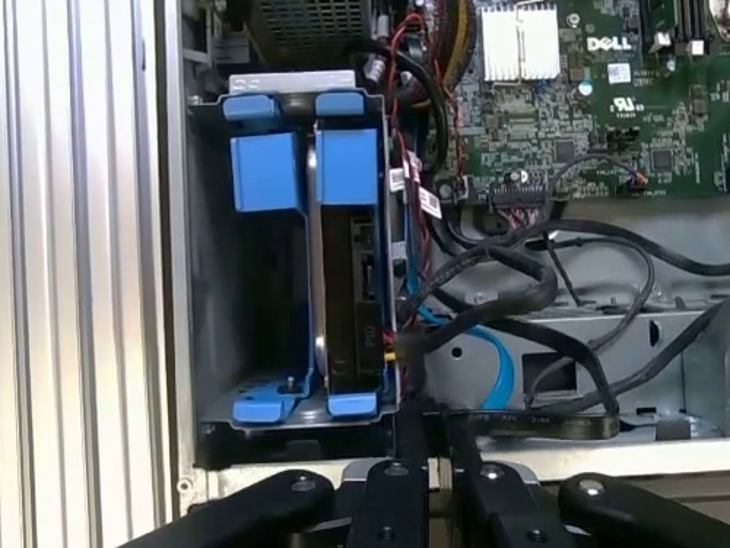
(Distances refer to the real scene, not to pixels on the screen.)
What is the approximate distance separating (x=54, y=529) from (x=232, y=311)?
21.0cm

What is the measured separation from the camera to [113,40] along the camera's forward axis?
363 mm

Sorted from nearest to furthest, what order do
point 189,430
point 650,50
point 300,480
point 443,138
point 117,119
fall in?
point 300,480, point 189,430, point 443,138, point 650,50, point 117,119

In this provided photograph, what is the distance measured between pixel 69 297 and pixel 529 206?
28.2 centimetres

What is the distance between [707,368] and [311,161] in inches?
7.15

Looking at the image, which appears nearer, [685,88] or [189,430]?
[189,430]

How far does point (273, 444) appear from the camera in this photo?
195mm

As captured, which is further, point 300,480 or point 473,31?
point 473,31

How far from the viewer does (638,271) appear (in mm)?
346

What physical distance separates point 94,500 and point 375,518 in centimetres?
32.5

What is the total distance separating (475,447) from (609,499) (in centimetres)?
3.7

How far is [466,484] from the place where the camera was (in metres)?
0.105

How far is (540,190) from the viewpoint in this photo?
33.6cm

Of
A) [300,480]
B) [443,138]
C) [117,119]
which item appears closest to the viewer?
[300,480]

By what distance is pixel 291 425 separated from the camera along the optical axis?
0.660 ft

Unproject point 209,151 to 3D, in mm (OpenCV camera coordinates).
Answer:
(-58, -46, 217)

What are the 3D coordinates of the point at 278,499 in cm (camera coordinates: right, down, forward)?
(-1.4, 3.7, 9.7)

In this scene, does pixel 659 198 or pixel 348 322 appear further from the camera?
pixel 659 198

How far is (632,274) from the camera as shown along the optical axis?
0.346 metres

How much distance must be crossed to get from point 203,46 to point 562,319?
0.188 metres

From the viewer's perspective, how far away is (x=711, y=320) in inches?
9.04

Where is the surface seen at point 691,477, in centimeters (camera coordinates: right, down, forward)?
(10.8, 6.7, 18.8)

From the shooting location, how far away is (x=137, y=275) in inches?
14.10
